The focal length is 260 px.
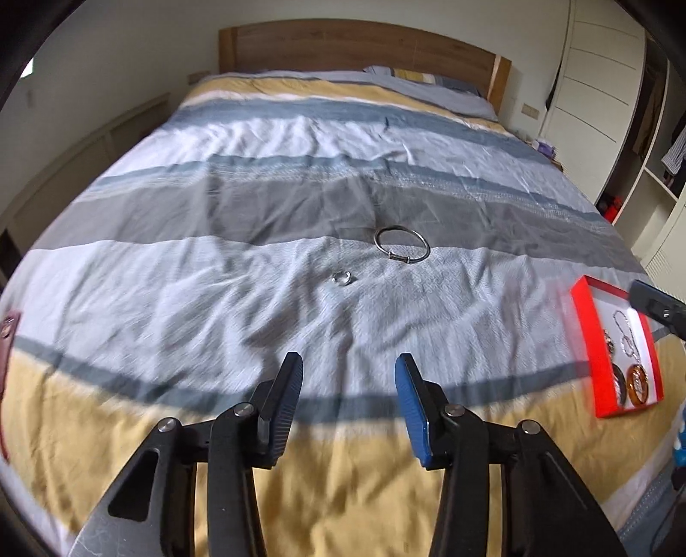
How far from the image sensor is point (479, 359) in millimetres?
224

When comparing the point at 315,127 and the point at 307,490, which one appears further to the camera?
the point at 315,127

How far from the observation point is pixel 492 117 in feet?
3.59

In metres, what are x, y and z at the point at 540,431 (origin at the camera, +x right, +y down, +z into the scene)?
(0.063, 0.046, 0.061)

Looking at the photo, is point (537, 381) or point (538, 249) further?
point (538, 249)

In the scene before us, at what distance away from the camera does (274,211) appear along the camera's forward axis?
34.0cm

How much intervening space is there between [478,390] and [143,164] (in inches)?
30.47

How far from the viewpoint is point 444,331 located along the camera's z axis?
241 millimetres

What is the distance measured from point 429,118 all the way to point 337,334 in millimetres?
1028

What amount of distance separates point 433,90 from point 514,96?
0.81m

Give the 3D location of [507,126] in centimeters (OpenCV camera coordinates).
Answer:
(119.6, -124.9, 143.3)

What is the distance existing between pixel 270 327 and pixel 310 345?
39 mm

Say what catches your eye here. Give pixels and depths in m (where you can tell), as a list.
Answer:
- small silver ring [341, 278]
- red tray [601, 350]
- striped bed [215, 300]: 0.234 m
- amber bangle [639, 382]
- thin metal bangle [401, 245]

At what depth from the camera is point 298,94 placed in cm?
90.8

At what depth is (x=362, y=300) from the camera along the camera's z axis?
25.6cm

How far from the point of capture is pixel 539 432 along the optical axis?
0.06 m

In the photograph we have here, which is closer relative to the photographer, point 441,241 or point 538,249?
point 441,241

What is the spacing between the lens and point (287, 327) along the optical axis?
0.758ft
